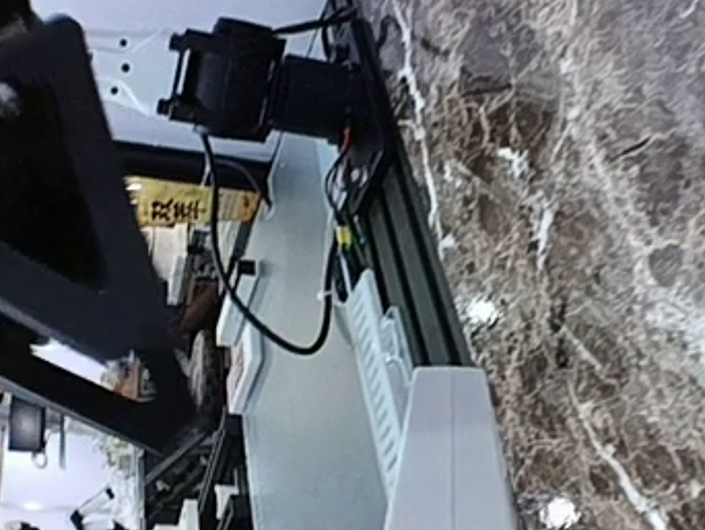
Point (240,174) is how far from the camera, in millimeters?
848 mm.

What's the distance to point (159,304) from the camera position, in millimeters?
127 mm.

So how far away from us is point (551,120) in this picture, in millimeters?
302 mm.

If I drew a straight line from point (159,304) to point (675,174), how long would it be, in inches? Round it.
7 in.

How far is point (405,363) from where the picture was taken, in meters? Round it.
0.42 m.

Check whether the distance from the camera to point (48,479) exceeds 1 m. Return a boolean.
True

